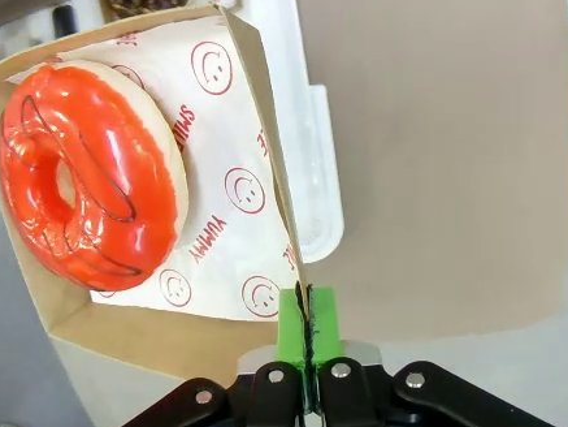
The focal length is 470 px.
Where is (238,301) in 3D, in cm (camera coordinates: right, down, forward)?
(-1.8, 3.6, 18.9)

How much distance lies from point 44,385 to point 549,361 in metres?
2.243

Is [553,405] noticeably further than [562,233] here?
Yes

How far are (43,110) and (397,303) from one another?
0.460 meters

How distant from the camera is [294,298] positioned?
0.144 metres

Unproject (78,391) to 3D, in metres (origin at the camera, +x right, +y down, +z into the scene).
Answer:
(-0.982, 0.875, 2.026)

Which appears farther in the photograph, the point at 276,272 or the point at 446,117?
the point at 446,117

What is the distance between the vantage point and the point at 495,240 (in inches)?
18.72

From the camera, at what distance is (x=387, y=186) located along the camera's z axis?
18.55 inches

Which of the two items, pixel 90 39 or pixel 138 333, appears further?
pixel 138 333

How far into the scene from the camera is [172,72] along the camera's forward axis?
150mm

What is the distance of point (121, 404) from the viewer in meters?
1.986

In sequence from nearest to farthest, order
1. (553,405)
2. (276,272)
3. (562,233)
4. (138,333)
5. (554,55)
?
(276,272), (138,333), (554,55), (562,233), (553,405)

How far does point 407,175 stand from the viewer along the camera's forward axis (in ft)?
1.519

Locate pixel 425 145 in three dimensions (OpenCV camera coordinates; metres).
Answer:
(0.140, -0.066, 0.448)

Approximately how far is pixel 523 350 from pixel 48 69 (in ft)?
5.202

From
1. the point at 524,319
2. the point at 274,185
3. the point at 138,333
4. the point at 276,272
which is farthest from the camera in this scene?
the point at 524,319

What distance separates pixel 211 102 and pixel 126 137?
31mm

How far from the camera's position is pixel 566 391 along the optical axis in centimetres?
141.1

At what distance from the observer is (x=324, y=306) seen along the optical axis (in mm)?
137

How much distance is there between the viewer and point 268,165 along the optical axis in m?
0.155

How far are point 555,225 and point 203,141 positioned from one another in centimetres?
44.3

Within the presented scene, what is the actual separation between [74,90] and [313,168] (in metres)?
0.341
